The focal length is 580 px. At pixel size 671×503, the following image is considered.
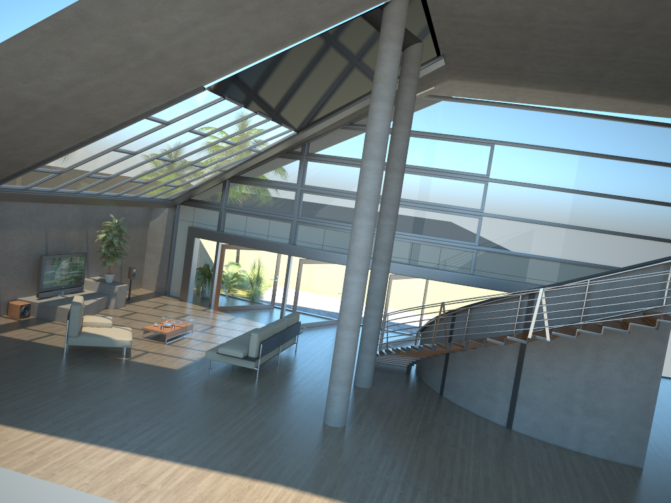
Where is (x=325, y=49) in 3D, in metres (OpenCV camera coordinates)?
(-0.16, -3.46, 9.94)

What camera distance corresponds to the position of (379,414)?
34.1 ft

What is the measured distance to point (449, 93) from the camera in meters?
16.3

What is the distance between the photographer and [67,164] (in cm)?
1119

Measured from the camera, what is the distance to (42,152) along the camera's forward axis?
1024 cm

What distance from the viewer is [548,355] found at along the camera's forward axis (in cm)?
1021

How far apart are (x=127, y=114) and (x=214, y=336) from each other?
6.08 metres

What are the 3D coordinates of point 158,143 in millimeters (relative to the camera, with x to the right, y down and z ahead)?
(-3561, -2174, 11717)

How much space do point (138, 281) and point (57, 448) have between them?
11306mm

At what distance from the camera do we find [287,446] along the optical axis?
8566 millimetres

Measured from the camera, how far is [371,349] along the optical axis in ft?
38.5

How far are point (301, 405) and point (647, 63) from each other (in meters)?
9.20

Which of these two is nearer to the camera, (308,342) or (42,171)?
(42,171)

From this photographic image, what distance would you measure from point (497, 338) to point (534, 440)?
209 cm

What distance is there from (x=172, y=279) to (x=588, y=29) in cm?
1336

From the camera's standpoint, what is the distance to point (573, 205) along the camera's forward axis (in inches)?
580

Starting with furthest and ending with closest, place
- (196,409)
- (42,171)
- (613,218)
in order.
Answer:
(613,218)
(42,171)
(196,409)

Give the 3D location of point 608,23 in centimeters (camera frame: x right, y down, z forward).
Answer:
(440, -368, 937)

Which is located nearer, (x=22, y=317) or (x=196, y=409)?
(x=196, y=409)

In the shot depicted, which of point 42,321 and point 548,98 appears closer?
point 42,321

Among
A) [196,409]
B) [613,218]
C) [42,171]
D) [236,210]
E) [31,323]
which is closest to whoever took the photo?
[196,409]

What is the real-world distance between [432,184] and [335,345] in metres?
7.05

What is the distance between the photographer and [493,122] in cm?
1486
